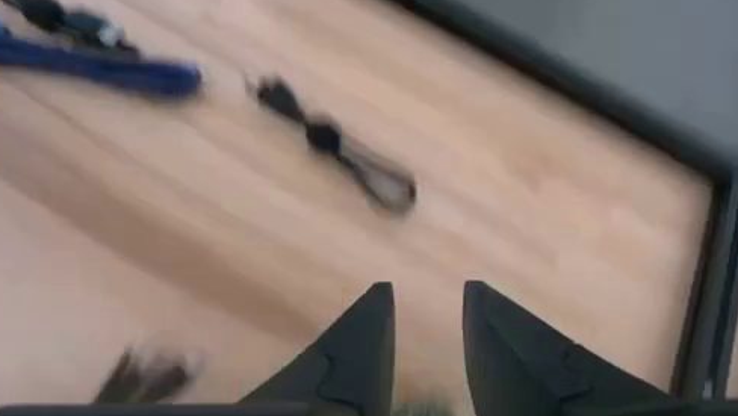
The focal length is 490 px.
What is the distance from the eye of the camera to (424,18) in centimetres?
39.7

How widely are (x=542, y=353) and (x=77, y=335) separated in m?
0.25

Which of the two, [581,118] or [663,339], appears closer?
[663,339]

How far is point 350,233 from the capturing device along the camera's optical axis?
30.0 cm

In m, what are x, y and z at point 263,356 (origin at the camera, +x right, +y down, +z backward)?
(-0.055, 0.078, -0.260)

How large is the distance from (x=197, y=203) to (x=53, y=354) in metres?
0.10

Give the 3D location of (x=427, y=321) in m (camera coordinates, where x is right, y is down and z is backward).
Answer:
(0.034, 0.066, -0.283)

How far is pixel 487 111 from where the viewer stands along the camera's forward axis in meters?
0.36

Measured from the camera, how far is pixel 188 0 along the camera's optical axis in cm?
36.5

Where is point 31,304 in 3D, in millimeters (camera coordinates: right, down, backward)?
(-171, 49, -253)

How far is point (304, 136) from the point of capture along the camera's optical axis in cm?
32.7

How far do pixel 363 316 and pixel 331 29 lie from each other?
330 millimetres

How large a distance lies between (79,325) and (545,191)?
0.961 feet

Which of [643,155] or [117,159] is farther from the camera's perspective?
[643,155]

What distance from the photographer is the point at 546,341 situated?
76mm

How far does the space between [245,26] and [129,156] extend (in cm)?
13.1

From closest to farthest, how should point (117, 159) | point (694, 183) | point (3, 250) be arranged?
point (3, 250) < point (117, 159) < point (694, 183)

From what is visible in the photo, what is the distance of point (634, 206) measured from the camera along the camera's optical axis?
34.7 cm

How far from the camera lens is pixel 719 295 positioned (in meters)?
0.31

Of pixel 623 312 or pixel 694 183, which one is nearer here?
pixel 623 312

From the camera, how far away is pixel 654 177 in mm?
363

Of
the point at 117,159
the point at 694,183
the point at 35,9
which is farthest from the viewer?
the point at 694,183

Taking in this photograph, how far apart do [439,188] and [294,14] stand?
0.578 ft
